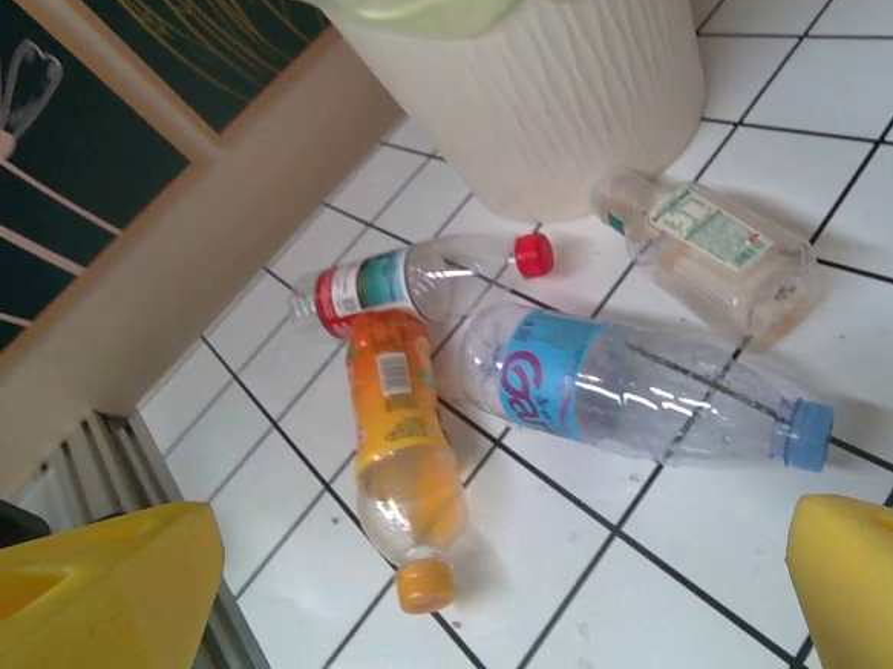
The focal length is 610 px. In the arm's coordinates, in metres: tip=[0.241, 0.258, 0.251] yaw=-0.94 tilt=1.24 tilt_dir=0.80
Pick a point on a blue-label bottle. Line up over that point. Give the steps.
Blue-label bottle: at (628, 386)
Going straight down, the gripper lands: below the image
Gap right in the image ~ -0.013 m
Gap up in the image ~ 0.141 m
Image right, in the arm's axes = (cos(yaw), sin(yaw)) = (cos(-0.94), sin(-0.94)) = (0.590, -0.808)
Image up, in the arm's axes = (-sin(yaw), cos(yaw)) = (0.808, 0.590)
Move = gap right * image right + gap up * image up = -0.013 * (0.590, -0.808) + 0.141 * (0.808, 0.590) = (0.106, 0.094) m
New position = tip + move = (0.241, 0.258) + (0.106, 0.094) = (0.347, 0.352) m
Distance to move = sqrt(0.106**2 + 0.094**2) = 0.142 m
Lined up before moving (within 0.02 m)? 0.142 >= 0.02, so no
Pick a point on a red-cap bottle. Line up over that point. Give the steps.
Red-cap bottle: at (414, 279)
Going straight down, the gripper lands: below the image
Gap right in the image ~ -0.152 m
Gap up in the image ~ 0.280 m
Image right, in the arm's axes = (cos(yaw), sin(yaw)) = (cos(-0.94), sin(-0.94)) = (0.590, -0.808)
Image up, in the arm's axes = (-sin(yaw), cos(yaw)) = (0.808, 0.590)
Move = gap right * image right + gap up * image up = -0.152 * (0.590, -0.808) + 0.280 * (0.808, 0.590) = (0.137, 0.288) m
New position = tip + move = (0.241, 0.258) + (0.137, 0.288) = (0.378, 0.546) m
Distance to move = sqrt(0.137**2 + 0.288**2) = 0.319 m
Lined up before moving (within 0.02 m)? 0.319 >= 0.02, so no
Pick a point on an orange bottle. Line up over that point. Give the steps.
Orange bottle: at (402, 463)
Going straight down, the gripper lands: below the image
Gap right in the image ~ -0.151 m
Gap up in the image ~ 0.134 m
Image right, in the arm's axes = (cos(yaw), sin(yaw)) = (cos(-0.94), sin(-0.94)) = (0.590, -0.808)
Image up, in the arm's axes = (-sin(yaw), cos(yaw)) = (0.808, 0.590)
Move = gap right * image right + gap up * image up = -0.151 * (0.590, -0.808) + 0.134 * (0.808, 0.590) = (0.019, 0.201) m
New position = tip + move = (0.241, 0.258) + (0.019, 0.201) = (0.260, 0.459) m
Distance to move = sqrt(0.019**2 + 0.201**2) = 0.202 m
Lined up before moving (within 0.02 m)? 0.202 >= 0.02, so no
